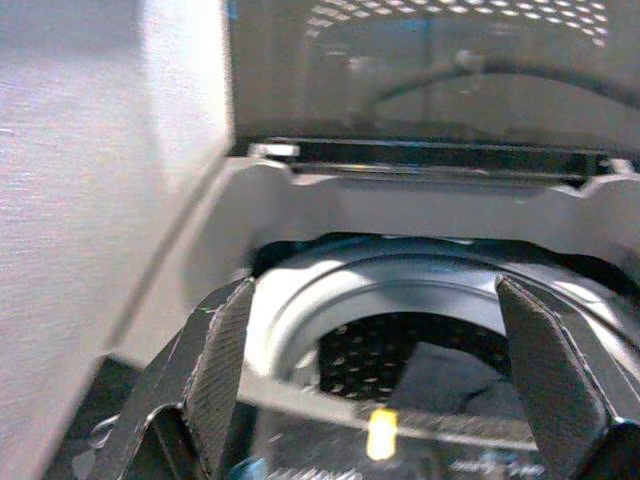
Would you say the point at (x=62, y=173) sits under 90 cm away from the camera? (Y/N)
Y

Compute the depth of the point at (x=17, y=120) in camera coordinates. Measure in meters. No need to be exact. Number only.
0.35

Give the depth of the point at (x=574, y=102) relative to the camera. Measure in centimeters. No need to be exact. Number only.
40

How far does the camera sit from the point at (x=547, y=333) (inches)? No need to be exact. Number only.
3

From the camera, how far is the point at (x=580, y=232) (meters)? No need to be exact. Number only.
0.43

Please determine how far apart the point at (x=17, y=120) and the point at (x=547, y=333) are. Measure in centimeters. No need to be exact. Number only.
43

